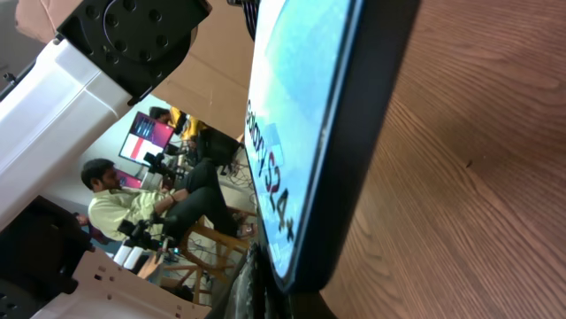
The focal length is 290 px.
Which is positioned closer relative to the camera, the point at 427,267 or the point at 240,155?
the point at 427,267

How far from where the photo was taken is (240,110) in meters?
0.805

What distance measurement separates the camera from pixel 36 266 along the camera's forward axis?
0.246 m

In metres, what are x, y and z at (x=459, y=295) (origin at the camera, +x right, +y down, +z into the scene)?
(0.188, 0.144, 0.299)

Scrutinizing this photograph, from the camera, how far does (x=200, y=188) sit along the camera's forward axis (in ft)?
5.958

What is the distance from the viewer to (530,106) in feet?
1.044

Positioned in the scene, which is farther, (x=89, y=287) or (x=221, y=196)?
(x=221, y=196)

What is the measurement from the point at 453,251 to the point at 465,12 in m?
0.381

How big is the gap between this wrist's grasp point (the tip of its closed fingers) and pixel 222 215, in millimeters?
1918

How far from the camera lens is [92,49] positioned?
0.176m

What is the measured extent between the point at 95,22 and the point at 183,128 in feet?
12.054

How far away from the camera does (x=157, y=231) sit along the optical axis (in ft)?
5.764

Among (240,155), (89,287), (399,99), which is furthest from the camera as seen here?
(240,155)

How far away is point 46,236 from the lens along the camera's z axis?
26.4 cm

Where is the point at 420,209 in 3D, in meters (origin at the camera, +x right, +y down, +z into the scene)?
(0.186, 0.068, 0.380)

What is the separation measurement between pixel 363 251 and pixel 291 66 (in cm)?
42.9

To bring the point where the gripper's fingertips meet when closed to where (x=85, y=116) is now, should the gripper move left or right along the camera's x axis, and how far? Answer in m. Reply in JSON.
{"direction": "left", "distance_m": 0.132}

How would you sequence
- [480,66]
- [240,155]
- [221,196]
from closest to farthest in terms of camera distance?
[480,66] < [221,196] < [240,155]

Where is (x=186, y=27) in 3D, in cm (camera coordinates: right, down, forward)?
(-5.8, -8.0, 17.4)

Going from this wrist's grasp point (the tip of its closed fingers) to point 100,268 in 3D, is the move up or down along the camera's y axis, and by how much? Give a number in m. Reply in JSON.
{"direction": "down", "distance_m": 0.080}

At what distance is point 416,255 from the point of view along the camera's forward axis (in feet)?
1.170

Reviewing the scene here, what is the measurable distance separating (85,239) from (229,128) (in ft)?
1.815

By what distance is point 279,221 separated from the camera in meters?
0.052

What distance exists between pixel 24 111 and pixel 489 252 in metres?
0.416

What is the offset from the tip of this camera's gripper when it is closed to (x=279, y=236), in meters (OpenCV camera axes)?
(0.000, -0.021, -0.044)

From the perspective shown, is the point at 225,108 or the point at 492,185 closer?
the point at 492,185

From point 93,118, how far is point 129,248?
185.2cm
